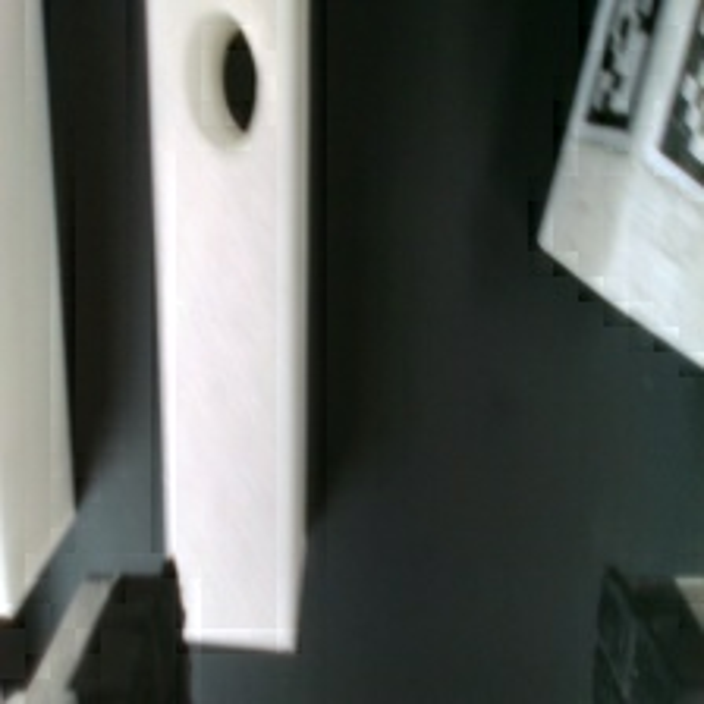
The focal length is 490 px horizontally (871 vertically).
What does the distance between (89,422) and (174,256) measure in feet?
0.197

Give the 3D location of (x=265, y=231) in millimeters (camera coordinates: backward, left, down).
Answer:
(-108, 20, -14)

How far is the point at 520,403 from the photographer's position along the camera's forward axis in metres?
0.147

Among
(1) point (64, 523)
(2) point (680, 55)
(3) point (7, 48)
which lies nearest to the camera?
(2) point (680, 55)

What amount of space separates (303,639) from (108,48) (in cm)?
11.2

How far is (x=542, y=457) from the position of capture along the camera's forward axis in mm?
150

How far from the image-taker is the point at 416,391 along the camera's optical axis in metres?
0.146

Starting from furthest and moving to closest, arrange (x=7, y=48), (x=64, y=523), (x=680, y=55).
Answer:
(x=64, y=523)
(x=7, y=48)
(x=680, y=55)

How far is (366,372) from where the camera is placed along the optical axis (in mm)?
145

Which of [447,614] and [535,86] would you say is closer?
[535,86]

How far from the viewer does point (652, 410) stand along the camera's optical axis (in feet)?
0.483

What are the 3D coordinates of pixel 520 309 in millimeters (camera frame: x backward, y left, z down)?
(-143, -47, -6)

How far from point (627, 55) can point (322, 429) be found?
0.095 meters

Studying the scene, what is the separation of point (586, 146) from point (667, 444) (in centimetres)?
6.3

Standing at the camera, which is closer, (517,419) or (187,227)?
(187,227)

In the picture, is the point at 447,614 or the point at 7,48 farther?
the point at 447,614

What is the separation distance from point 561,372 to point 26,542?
15.1 centimetres

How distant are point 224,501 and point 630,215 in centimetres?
9.8

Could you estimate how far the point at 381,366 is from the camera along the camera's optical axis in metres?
0.145

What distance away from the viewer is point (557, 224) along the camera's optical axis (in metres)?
0.130

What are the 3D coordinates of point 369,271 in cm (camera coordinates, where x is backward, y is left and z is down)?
(-14.1, -0.3, -1.2)

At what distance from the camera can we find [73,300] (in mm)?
142

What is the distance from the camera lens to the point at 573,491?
0.497 feet
